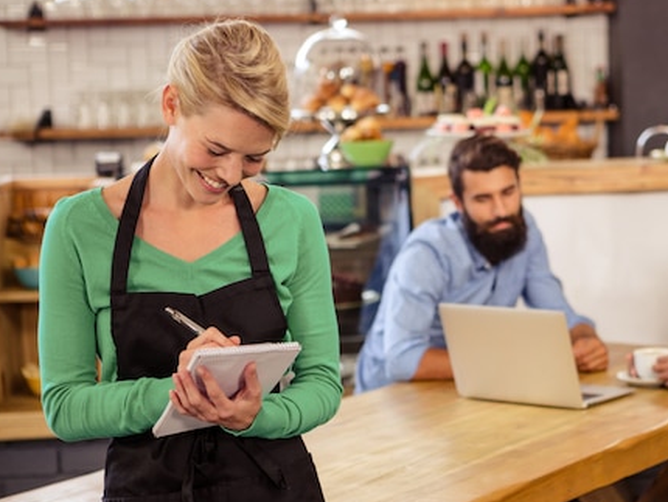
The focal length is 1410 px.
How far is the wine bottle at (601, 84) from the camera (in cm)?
792.2
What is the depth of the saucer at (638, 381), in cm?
357.6
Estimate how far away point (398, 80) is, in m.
7.846
